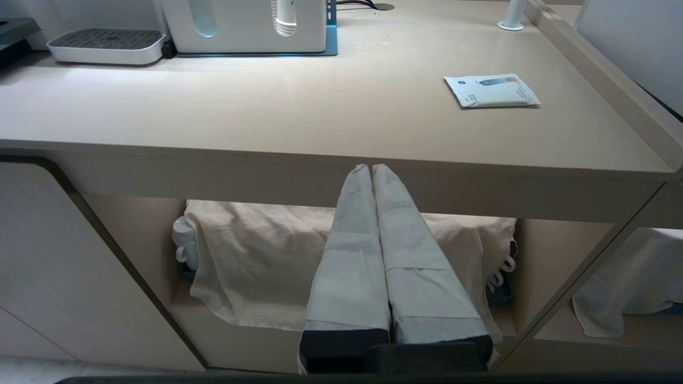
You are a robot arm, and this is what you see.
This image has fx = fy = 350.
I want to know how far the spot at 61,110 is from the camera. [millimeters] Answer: 509
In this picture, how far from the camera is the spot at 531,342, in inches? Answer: 31.1
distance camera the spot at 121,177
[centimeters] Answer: 49.8
